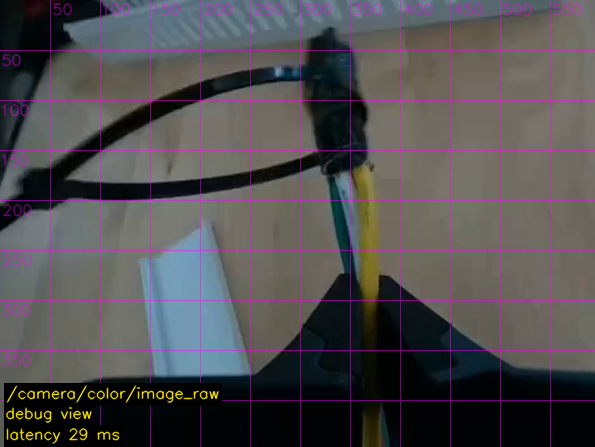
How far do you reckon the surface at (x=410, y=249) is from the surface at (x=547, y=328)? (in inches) about 2.5 in
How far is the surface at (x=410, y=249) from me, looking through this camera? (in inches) about 7.1 in
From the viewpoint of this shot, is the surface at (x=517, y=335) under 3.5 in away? no
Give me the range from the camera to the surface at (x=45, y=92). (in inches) about 18.3 in
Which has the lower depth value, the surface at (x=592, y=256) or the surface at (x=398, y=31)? the surface at (x=592, y=256)
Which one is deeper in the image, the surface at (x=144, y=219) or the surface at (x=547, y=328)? the surface at (x=144, y=219)
